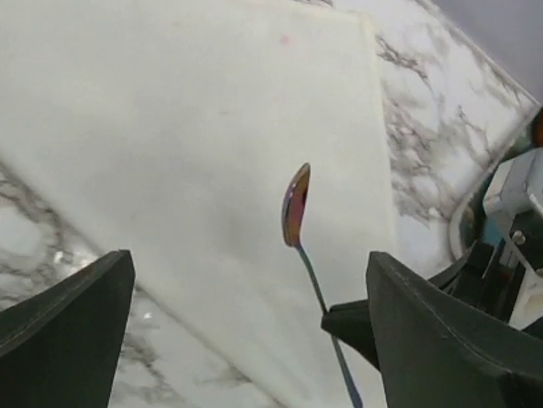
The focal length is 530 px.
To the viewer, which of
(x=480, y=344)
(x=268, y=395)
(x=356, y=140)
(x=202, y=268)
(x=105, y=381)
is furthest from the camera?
(x=356, y=140)

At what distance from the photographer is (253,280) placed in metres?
0.409

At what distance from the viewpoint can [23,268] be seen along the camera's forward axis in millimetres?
314

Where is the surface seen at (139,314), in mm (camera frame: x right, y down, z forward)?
(-89, 74, 355)

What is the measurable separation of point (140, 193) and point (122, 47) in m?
0.101

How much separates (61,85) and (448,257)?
1.361 feet

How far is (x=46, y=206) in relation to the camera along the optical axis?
12.76 inches

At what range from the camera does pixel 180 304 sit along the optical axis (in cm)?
37.3

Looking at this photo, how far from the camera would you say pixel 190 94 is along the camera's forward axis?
386 mm

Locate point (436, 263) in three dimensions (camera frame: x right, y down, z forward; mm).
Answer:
(171, 61, 546)

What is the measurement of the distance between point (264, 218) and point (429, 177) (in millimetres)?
219

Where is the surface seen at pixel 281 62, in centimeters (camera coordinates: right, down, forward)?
(0.8, -11.8, 43.8)

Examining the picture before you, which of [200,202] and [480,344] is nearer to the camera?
[480,344]

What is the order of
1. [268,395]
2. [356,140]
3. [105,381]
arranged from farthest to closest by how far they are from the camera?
[356,140]
[268,395]
[105,381]

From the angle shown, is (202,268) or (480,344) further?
(202,268)

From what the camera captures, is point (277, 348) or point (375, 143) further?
point (375, 143)

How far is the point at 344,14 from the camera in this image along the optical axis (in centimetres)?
48.8

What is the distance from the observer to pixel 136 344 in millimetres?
352

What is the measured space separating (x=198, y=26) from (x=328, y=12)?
13.9 centimetres

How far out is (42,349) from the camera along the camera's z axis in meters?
0.093

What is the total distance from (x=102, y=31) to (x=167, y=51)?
0.047 m

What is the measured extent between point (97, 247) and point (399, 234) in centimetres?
29.6

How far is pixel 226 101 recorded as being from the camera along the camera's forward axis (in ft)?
1.326
